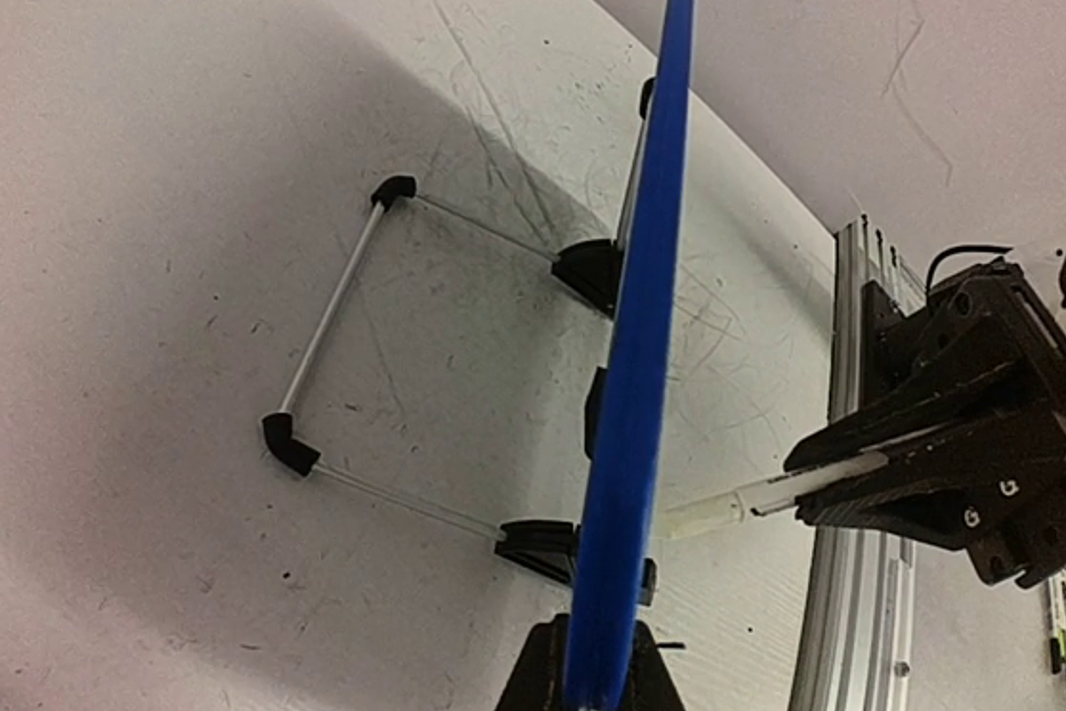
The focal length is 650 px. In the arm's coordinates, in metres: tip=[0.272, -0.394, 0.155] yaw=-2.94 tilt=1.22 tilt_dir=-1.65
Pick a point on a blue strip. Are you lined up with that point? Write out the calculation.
Blue strip: pixel (618, 515)
Where the gripper would land if it went straight down: (332, 684)
Offset right in the image ≈ -0.029 m (measured parallel to the ground, though from here the point appears right of the landing spot)
Offset up in the image ≈ 0.004 m
Image right, in the arm's axes = (cos(yaw), sin(yaw)) = (cos(-2.94), sin(-2.94)) = (-0.980, -0.200)
Image up, in the arm's axes = (-sin(yaw), cos(yaw)) = (0.200, -0.980)
Move = offset right × image right + offset up × image up = -0.029 × (-0.980, -0.200) + 0.004 × (0.200, -0.980) = (0.029, 0.002) m
Target = tip + move = (0.272, -0.394) + (0.029, 0.002) = (0.301, -0.392) m
Distance to move = √(0.029² + 0.002²) = 0.029 m
Lined up (within 0.02 m)? 0.029 ≥ 0.02, so no
